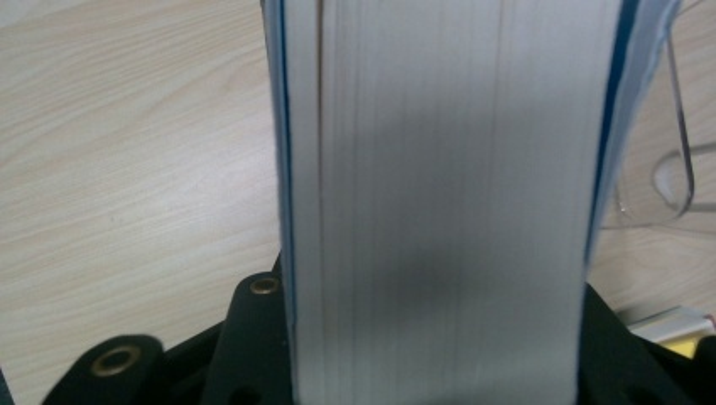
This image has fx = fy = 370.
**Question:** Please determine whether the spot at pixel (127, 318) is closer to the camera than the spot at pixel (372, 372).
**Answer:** Nope

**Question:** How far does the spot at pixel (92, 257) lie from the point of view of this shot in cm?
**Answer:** Around 27.4 cm

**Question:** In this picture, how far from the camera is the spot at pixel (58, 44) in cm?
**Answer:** Around 27.0 cm

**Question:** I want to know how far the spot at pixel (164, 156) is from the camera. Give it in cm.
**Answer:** Around 27.6 cm

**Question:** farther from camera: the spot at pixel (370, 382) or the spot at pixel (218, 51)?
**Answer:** The spot at pixel (218, 51)

